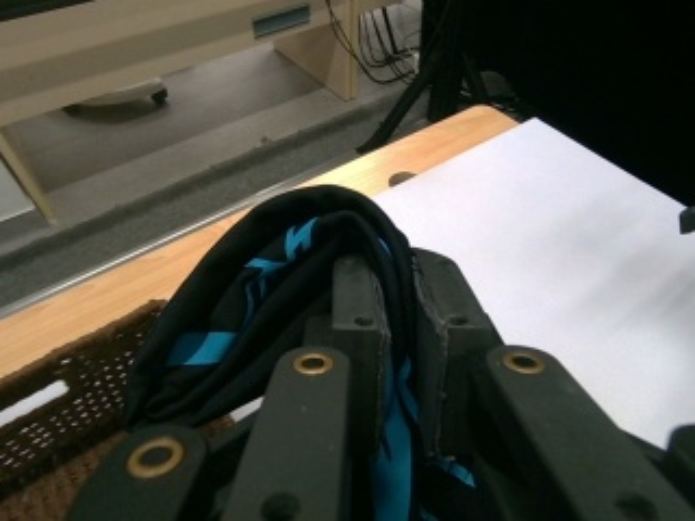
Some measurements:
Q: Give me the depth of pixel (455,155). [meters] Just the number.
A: 0.711
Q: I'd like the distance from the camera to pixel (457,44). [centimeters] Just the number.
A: 154.5
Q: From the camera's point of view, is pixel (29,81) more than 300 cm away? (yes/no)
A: no
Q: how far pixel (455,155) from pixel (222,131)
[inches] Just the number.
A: 49.6
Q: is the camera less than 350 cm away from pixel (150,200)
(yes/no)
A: yes
